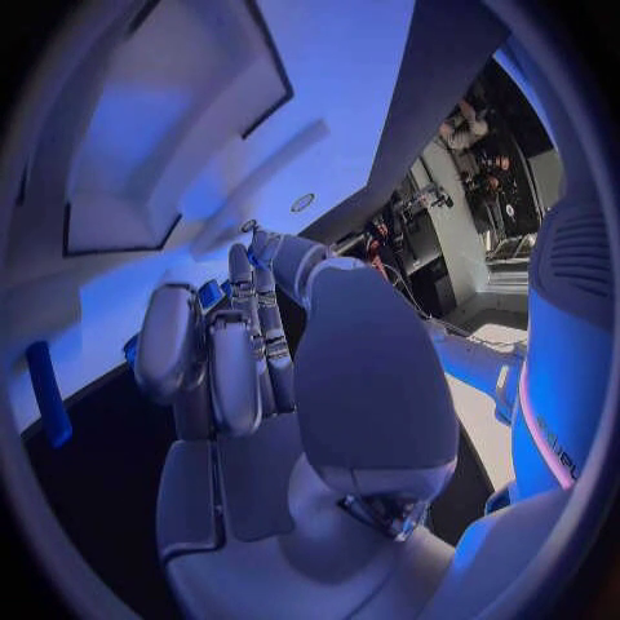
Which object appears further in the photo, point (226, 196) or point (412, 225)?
point (412, 225)

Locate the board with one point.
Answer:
[168, 144]

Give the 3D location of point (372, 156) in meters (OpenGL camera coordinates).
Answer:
(0.067, 0.122, -0.142)

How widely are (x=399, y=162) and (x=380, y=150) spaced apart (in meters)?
0.089

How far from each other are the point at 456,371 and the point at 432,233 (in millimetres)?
1149

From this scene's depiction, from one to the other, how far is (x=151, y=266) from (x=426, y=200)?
1.607 m

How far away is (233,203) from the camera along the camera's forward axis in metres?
0.091

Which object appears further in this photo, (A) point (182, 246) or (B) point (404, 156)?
(B) point (404, 156)

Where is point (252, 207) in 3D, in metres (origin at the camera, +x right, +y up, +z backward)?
(-0.036, 0.054, -0.106)

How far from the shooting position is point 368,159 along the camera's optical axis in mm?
143

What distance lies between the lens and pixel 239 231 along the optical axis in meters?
0.123

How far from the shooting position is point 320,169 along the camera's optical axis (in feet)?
0.379

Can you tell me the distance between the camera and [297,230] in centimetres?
23.0

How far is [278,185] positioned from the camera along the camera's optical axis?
0.332 ft

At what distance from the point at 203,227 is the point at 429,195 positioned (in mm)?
1544

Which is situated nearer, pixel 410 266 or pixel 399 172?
pixel 399 172

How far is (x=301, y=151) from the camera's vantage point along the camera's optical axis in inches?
3.36

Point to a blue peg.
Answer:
(48, 394)

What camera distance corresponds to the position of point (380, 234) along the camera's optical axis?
1.896 ft
